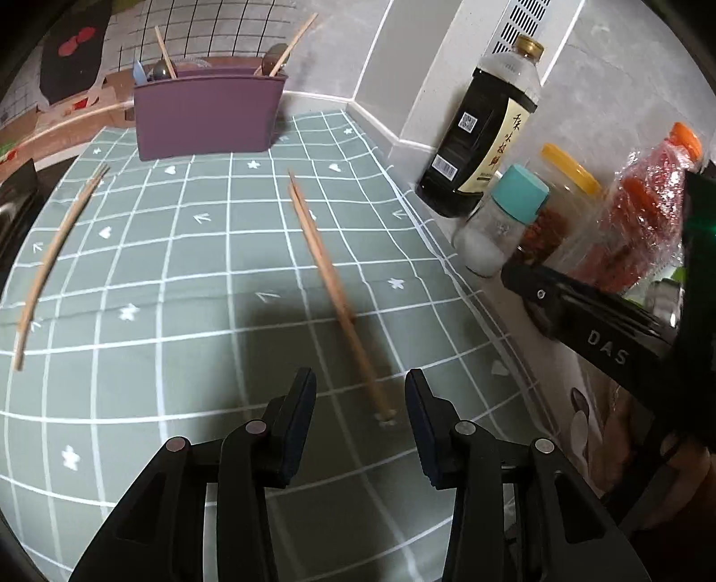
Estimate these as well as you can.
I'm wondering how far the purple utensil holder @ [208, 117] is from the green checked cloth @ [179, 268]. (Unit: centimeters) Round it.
About 20 centimetres.

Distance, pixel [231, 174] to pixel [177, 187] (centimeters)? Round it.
About 6 centimetres.

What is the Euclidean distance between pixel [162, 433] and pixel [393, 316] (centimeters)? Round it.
About 17 centimetres.

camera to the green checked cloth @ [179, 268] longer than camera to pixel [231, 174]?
No.

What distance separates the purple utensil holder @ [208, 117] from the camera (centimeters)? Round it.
About 23 centimetres.

